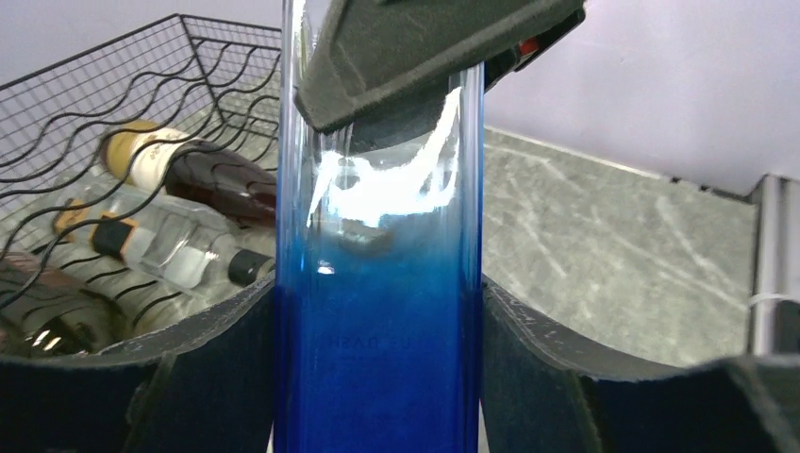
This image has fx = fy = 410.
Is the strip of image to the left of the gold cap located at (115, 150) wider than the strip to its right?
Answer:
no
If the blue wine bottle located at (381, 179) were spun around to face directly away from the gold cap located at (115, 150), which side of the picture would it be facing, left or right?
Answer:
right
